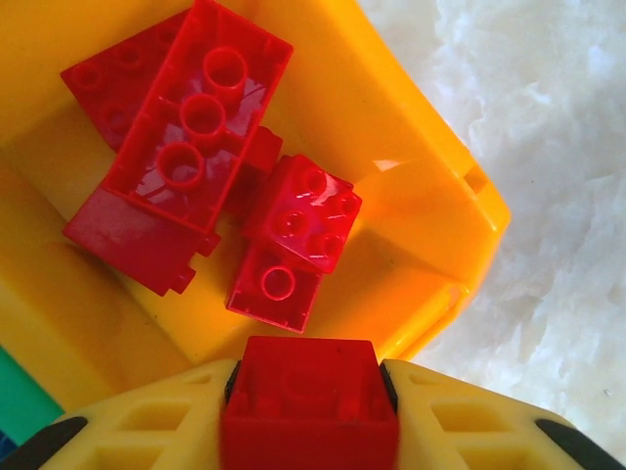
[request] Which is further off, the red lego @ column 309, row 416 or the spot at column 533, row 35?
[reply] the spot at column 533, row 35
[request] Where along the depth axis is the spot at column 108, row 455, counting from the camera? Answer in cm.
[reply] 5.9 centimeters
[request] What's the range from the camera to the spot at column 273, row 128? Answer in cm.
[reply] 17.2 centimeters
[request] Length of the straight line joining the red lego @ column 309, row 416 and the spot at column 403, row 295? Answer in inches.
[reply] 3.9 inches
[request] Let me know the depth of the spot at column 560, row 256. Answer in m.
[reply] 0.216 meters
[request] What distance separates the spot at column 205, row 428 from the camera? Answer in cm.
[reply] 6.2 centimeters
